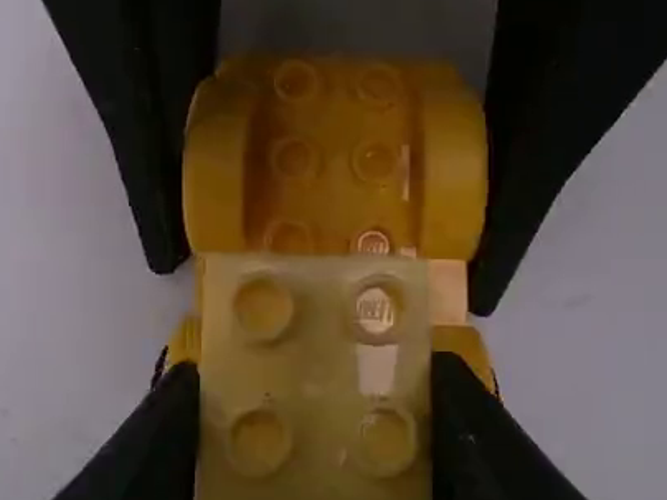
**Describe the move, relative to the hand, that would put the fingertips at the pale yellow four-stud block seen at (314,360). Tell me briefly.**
0.000 metres left, 0.009 metres up and 0.003 metres back, gripper frame.

